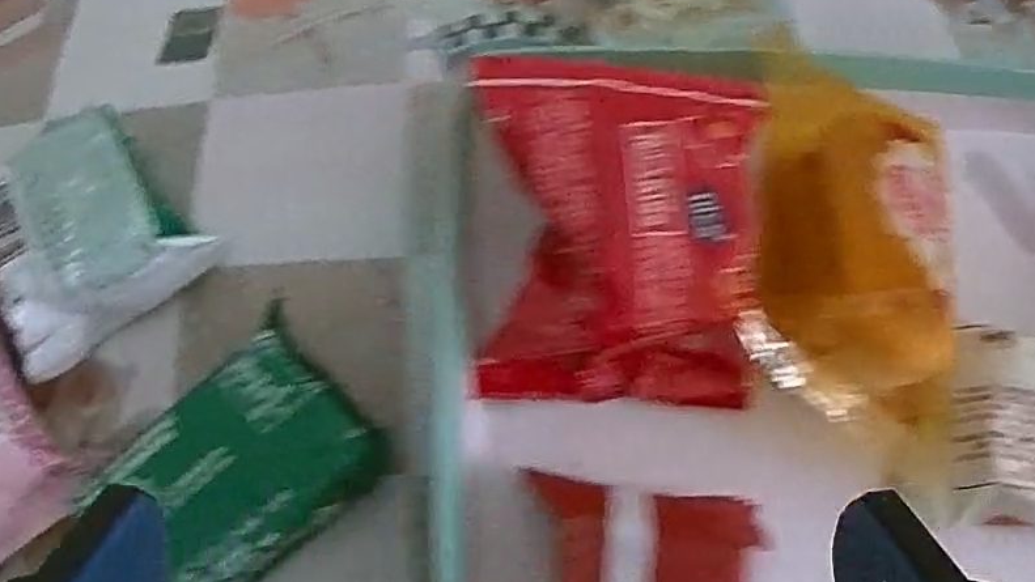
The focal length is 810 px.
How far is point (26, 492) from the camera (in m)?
0.17
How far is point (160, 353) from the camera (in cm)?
21.6
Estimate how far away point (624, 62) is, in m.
0.22
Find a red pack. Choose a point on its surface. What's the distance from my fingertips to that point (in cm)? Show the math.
Where the fingertips would meet: pixel (500, 478), depth ≈ 12.9 cm
Red pack: pixel (635, 164), depth ≈ 18.7 cm
Forward = object depth - fingertip depth = 18.7 - 12.9 = 5.8 cm
Right of the fingertips ≈ 3.2 cm
Down from the fingertips ≈ -5.8 cm
Total distance = sqrt(forward^2 + right^2 + down^2) = sqrt(5.8^2 + 3.2^2 + (-5.8)^2) = 8.8 cm
